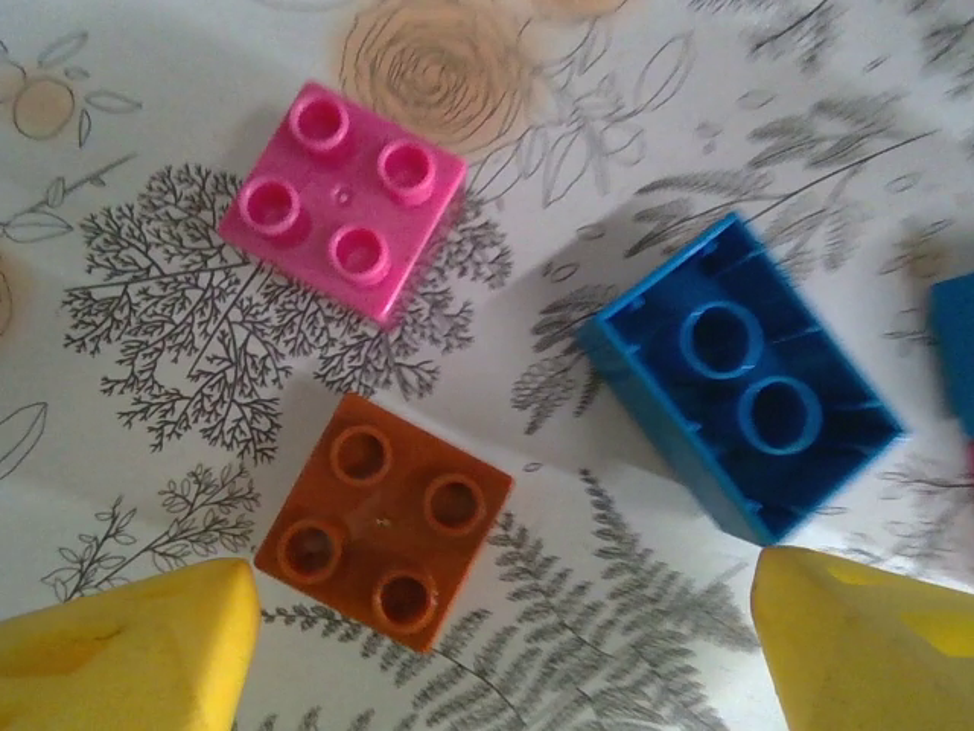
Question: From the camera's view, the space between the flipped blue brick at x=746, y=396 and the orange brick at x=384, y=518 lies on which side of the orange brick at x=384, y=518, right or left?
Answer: right

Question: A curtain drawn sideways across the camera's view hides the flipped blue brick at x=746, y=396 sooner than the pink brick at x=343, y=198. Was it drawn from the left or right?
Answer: right

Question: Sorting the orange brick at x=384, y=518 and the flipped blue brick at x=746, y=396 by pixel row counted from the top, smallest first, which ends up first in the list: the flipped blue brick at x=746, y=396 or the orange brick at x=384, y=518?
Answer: the flipped blue brick

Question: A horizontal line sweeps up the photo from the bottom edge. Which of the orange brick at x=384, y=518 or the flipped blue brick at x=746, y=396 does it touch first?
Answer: the orange brick

